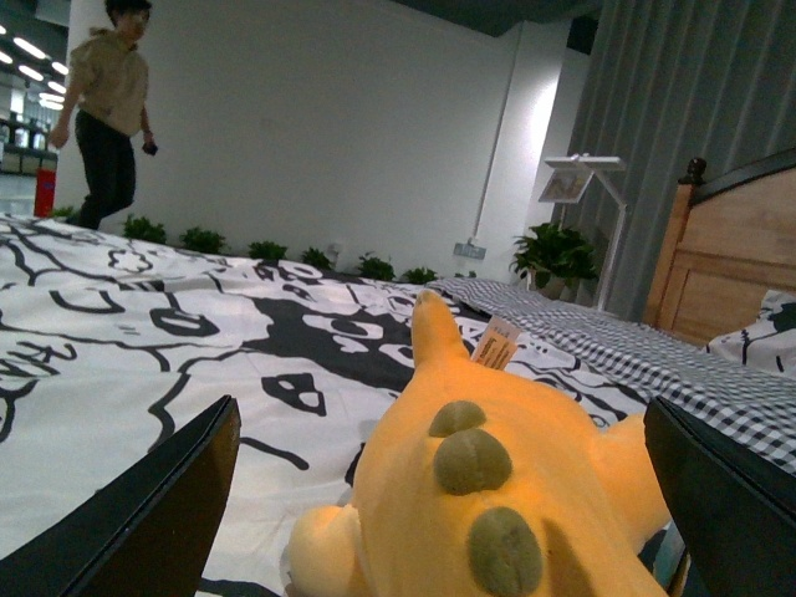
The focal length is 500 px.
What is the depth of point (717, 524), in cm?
8.3
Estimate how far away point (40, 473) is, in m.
0.28
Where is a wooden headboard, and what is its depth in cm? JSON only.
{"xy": [728, 249], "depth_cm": 161.8}
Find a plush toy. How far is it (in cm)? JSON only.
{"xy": [493, 490], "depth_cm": 13.3}
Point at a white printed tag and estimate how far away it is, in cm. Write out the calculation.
Position in the image: (495, 348)
Edges: (482, 337), (514, 352)
Span in pixels = √((514 - 482)² + (352 - 337)²) = 35 px
Physical span ≈ 2.1 cm
Distance = focal length × physical span / span in pixels = 500 × 2.1 / 35 = 30.0 cm
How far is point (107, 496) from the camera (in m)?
0.07
